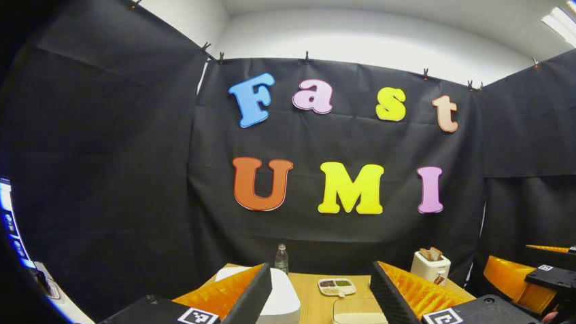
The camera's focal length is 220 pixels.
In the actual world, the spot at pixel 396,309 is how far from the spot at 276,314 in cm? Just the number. 40.6
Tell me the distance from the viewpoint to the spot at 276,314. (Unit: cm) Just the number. 35.7
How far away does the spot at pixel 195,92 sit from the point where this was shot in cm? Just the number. 109.8
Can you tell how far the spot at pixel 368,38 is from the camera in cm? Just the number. 125.4
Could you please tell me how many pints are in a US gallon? Eight pints
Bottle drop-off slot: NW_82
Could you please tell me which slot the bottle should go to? The bottle should go to slot NW_82.
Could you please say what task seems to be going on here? Handling tabletop items with grippers, possibly preparing food
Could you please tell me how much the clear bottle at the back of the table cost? I'm sorry, but the bottle's price can't be told from the photo.
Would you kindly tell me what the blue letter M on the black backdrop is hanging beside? The letter M is actually yellow rather than blue, and it hangs between the U and the I.
